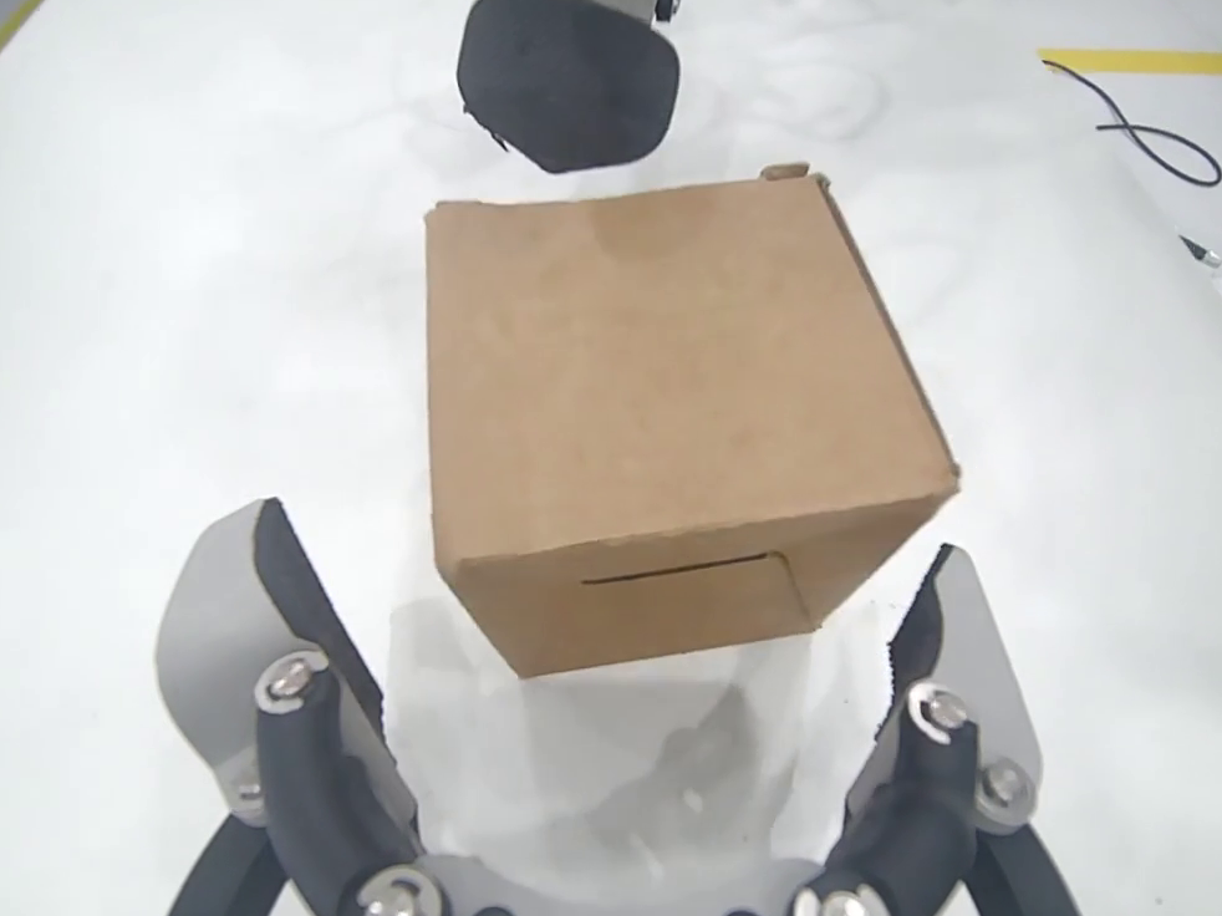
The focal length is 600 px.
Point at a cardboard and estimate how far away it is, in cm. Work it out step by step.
Location: (687, 433)
Endpoints: (431, 445), (922, 392)
Span in pixels = sqrt((922 - 431)^2 + (445 - 392)^2) = 494 px
True span: about 7.8 cm
Depth = focal length * true span / span in pixels = 600 * 7.8 / 494 = 9.5 cm
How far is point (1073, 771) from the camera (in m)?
0.143
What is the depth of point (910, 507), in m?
0.090
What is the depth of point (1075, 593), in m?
0.165
